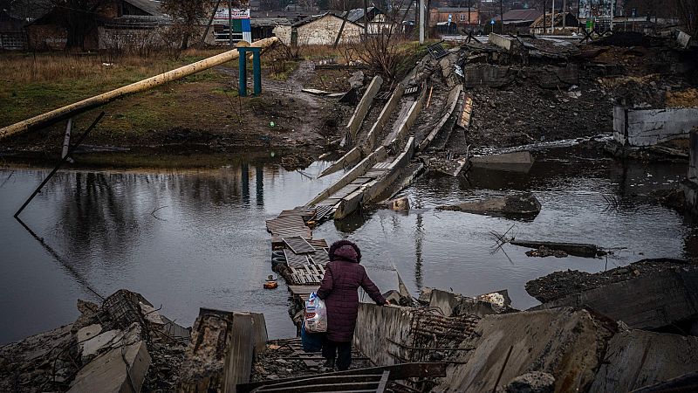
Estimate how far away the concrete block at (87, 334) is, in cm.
713.7
